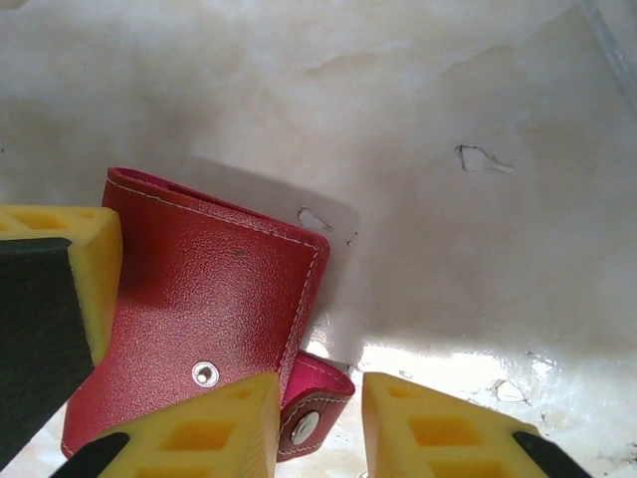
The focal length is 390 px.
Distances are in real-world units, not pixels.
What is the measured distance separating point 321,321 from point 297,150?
0.056 metres

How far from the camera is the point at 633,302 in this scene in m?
0.109

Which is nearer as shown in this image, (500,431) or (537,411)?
(500,431)

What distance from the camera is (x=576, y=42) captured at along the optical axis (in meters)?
0.101

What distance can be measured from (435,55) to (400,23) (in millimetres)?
13

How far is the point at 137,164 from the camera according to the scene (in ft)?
0.439

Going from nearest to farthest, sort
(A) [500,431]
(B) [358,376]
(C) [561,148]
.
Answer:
(A) [500,431] → (C) [561,148] → (B) [358,376]

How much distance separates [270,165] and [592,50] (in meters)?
0.094

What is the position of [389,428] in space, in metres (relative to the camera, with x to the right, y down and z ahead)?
(0.012, 0.031, 0.065)

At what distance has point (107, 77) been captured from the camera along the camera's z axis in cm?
13.1

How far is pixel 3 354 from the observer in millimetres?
72

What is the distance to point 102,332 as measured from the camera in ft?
0.303

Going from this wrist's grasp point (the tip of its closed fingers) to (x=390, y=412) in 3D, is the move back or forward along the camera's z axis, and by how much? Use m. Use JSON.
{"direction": "back", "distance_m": 0.023}

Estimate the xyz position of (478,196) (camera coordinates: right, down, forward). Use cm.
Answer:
(4.6, -1.3, 11.3)

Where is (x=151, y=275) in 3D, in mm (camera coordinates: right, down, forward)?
(-50, 10, 116)

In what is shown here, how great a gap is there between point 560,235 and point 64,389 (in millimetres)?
134

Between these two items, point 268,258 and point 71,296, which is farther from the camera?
point 268,258

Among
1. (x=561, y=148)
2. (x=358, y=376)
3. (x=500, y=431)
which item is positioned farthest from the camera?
(x=358, y=376)

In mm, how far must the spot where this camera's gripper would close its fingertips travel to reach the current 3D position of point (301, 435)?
23

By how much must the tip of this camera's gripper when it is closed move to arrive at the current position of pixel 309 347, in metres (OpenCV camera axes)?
(-0.004, 0.000, 0.039)

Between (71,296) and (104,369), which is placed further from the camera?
(104,369)

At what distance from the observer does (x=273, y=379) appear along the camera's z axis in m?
0.085

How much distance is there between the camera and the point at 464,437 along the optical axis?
68mm

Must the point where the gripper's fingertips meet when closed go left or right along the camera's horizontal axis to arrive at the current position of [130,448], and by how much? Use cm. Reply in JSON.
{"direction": "left", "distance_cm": 3.0}

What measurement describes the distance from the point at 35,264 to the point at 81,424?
8.5 centimetres

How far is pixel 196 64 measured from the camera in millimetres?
124
